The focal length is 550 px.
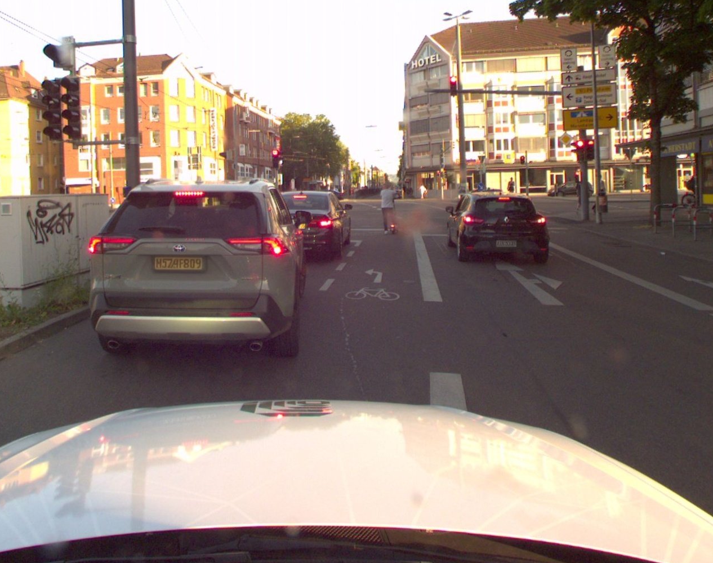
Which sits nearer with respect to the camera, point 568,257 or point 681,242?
point 568,257

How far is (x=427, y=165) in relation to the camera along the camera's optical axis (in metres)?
67.7

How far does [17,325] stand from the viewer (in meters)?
5.67

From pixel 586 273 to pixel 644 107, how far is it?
395 inches

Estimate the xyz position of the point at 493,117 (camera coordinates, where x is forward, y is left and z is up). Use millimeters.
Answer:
(63954, -15567, 18842)

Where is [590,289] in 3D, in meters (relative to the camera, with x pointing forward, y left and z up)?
(8.87, -3.41, -0.05)

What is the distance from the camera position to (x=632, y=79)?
18.1 m

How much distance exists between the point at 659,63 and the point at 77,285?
17.6 metres

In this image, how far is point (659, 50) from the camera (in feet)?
54.4

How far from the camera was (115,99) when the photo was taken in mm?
64515

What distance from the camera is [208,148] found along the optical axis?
233ft

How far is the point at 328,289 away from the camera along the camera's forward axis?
855 cm

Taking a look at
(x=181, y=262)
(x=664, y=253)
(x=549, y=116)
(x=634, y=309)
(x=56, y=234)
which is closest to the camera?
(x=181, y=262)

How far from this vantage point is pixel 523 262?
1184 centimetres

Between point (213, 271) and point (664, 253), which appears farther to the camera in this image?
point (664, 253)

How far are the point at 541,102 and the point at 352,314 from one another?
64241mm

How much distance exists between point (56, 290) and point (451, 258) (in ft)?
27.0

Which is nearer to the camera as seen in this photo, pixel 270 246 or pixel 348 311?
pixel 270 246

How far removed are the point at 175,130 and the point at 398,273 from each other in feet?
209

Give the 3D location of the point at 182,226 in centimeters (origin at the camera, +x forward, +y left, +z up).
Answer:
(429, 143, 44)

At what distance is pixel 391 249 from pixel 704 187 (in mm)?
16787

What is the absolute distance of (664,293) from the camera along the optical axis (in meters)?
8.69

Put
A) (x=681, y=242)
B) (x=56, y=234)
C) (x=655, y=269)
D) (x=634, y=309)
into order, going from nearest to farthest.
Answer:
1. (x=56, y=234)
2. (x=634, y=309)
3. (x=655, y=269)
4. (x=681, y=242)
